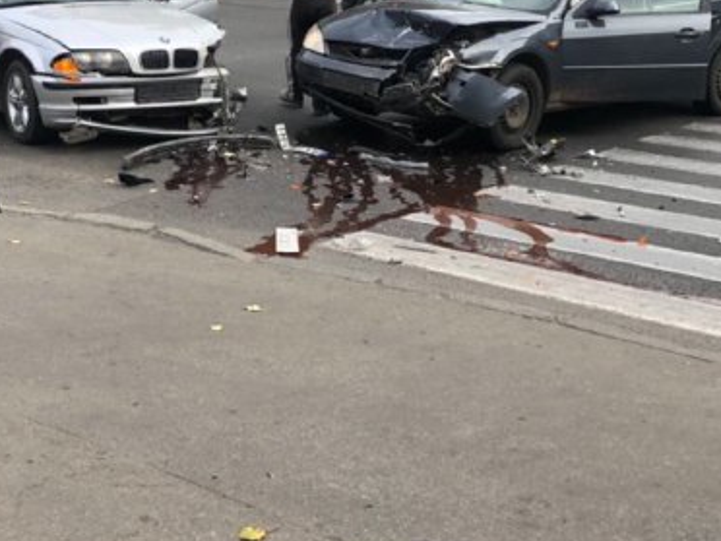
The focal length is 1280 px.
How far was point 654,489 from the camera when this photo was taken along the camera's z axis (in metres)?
4.36

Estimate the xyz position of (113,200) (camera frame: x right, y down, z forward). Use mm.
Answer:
(-1648, -462, 8442)

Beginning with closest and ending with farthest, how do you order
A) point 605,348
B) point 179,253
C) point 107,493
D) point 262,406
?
point 107,493 → point 262,406 → point 605,348 → point 179,253

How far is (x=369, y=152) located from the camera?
10090 millimetres

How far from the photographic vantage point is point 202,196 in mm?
8589

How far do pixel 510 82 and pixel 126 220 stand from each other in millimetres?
3797

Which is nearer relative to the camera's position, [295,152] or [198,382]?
[198,382]

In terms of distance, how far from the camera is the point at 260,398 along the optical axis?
4943 mm

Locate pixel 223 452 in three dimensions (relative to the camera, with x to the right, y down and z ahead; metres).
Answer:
(-0.47, 0.62, 4.42)

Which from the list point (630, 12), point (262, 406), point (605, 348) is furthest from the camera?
point (630, 12)

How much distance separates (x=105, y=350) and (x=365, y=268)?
199cm

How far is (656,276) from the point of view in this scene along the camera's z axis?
716 centimetres

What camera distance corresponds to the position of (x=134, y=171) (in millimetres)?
9114

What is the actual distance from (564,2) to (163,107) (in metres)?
3.52

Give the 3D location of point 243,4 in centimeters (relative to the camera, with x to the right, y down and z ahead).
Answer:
(-226, -512, 2432)

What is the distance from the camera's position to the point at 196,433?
458 cm

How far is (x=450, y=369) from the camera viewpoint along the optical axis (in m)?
5.39

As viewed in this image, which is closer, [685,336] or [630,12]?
[685,336]

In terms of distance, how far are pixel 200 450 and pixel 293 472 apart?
1.14 ft

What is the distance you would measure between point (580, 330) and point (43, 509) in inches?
115

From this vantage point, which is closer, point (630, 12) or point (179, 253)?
point (179, 253)

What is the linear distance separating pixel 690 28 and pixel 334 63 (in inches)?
146

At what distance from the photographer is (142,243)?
284 inches
